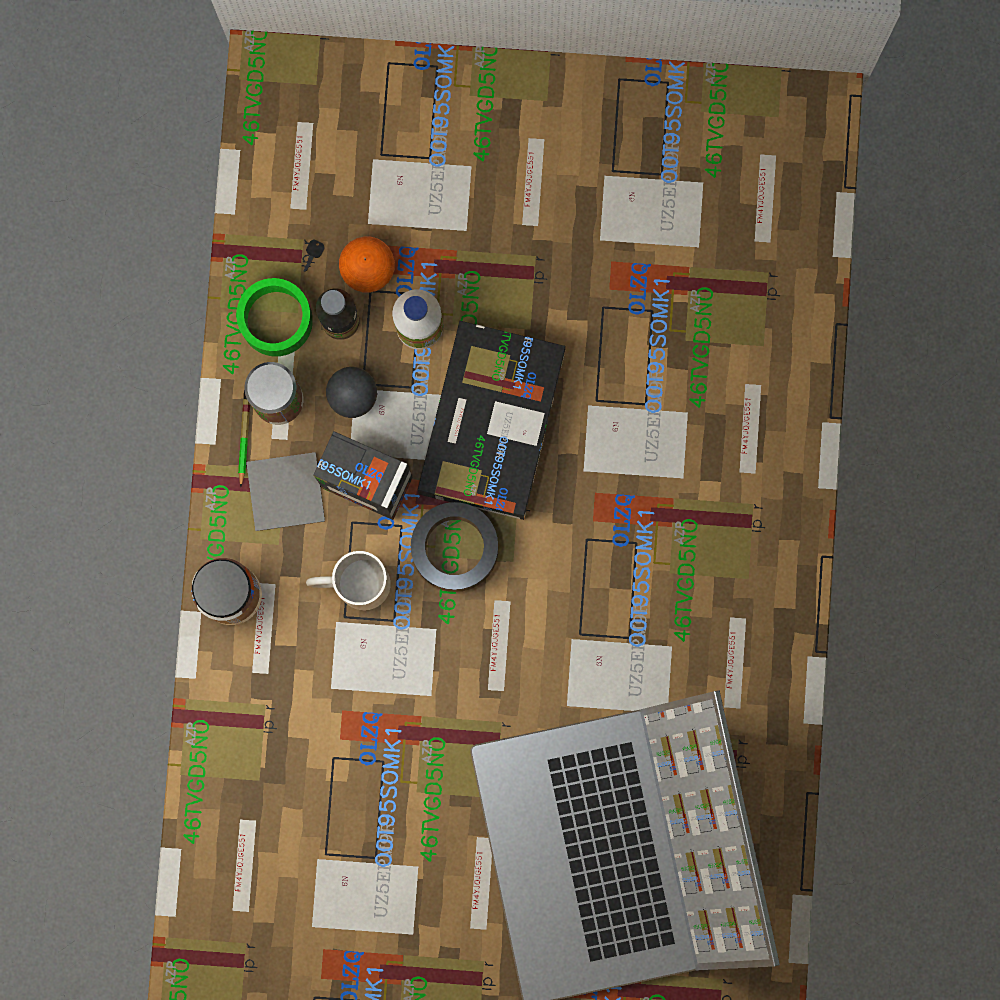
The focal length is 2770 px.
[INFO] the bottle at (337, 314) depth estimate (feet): 11.5
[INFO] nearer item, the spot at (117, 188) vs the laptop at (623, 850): laptop at (623, 850)
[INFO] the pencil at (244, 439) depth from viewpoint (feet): 11.9
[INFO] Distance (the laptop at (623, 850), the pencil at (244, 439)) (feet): 2.4
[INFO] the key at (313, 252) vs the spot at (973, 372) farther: spot at (973, 372)
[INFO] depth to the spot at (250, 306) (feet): 11.9
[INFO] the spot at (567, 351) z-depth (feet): 11.9
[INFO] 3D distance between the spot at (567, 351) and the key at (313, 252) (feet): 1.2
